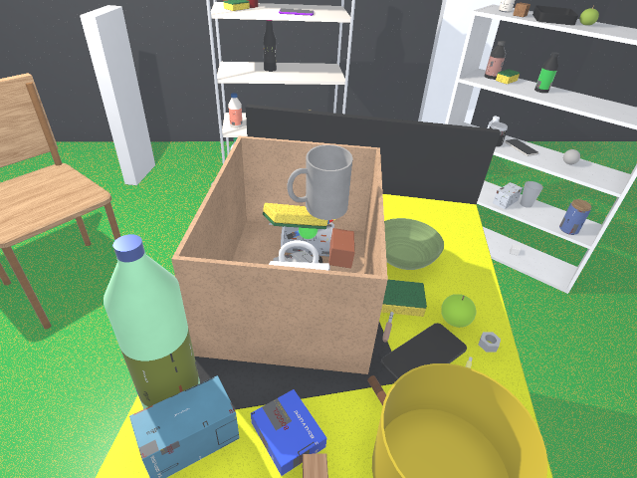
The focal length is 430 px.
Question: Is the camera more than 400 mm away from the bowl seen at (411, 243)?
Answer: yes

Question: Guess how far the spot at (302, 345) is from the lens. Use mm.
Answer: 686

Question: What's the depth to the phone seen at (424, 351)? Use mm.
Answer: 752

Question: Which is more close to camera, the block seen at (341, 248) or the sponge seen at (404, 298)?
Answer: block

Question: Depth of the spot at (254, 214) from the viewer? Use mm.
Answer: 1022

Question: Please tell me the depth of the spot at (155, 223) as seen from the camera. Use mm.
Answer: 2354

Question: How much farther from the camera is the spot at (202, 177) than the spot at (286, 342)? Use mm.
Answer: 2071

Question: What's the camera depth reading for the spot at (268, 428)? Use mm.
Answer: 607

